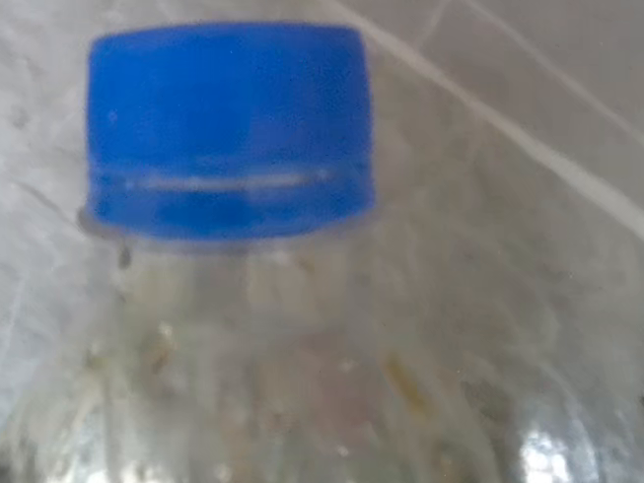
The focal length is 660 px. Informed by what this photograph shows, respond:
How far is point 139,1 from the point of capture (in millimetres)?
99

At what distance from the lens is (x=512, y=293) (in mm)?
108

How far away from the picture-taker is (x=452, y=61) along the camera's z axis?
100 mm

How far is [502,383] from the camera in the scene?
111mm

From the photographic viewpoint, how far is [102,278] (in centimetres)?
11.0

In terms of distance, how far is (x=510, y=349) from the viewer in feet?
0.36

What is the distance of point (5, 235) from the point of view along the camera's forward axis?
109 millimetres

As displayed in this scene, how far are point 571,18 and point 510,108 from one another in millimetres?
15

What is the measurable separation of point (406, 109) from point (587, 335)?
40mm

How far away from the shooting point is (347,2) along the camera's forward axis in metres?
0.10

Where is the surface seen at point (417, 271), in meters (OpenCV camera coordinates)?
(0.014, 0.003, 0.108)

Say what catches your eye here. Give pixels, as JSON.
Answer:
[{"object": "blue-capped bottle", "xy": [227, 438]}]

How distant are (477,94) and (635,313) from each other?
0.121 ft

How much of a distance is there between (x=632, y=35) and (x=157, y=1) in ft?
0.23

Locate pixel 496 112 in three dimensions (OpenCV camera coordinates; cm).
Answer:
(2.5, -1.8, 10.2)
